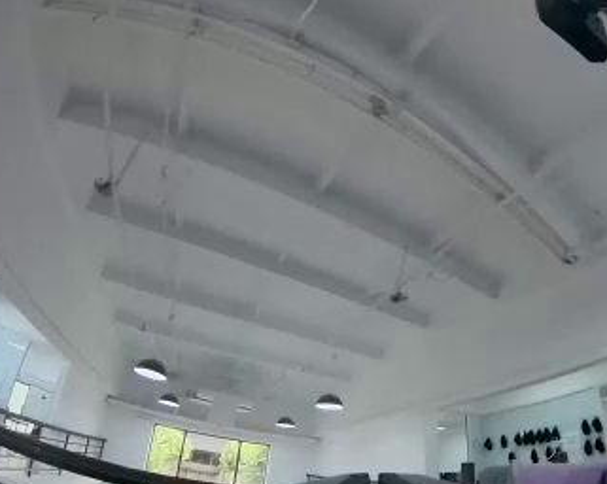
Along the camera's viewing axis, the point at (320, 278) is 4.1 metres out.
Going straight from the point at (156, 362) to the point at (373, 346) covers 3.9 metres.
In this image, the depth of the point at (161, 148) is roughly 2.8 metres.
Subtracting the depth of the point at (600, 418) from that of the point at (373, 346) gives 3.1 metres.
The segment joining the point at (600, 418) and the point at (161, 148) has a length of 6.8 metres.
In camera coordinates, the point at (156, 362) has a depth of 3.9 metres.
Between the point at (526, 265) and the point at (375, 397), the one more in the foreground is the point at (526, 265).
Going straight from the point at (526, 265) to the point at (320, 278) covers 2.9 metres.
